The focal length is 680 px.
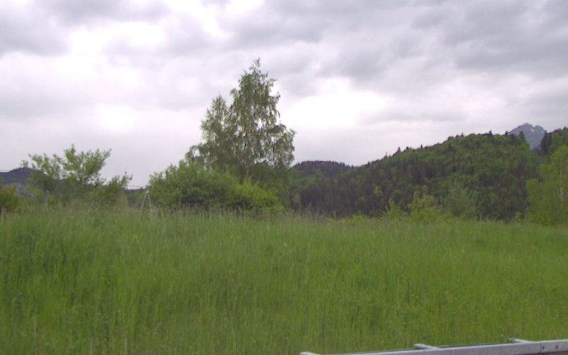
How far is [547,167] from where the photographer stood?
6130 cm

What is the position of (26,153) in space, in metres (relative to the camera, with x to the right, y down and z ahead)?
(-6.09, -0.56, 15.76)

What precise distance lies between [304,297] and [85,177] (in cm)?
959

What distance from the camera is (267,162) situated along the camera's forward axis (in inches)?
1662

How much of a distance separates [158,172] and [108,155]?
219 inches

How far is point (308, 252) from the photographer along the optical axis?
12251 millimetres

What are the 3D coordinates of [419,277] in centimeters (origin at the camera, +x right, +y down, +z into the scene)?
(217, 157, 1114)

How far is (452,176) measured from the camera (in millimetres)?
41047

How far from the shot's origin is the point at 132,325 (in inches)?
280

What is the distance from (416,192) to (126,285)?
116 ft

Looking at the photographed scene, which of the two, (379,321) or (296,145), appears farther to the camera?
(296,145)

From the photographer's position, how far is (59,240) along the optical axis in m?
8.44

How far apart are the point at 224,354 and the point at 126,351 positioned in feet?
3.35

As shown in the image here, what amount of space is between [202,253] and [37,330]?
3.09 metres

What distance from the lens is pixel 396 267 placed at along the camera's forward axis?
459 inches

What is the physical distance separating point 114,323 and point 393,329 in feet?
11.6

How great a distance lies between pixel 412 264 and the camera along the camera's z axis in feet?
39.1

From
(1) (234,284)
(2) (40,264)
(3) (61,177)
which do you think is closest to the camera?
(2) (40,264)

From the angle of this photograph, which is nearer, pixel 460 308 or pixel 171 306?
pixel 171 306

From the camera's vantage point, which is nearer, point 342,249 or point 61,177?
point 342,249

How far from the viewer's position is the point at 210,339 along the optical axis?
7.39m

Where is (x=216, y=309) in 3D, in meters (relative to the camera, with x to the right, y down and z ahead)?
(-0.82, 1.54, 8.14)

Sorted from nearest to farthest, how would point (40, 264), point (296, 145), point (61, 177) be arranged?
point (40, 264)
point (61, 177)
point (296, 145)
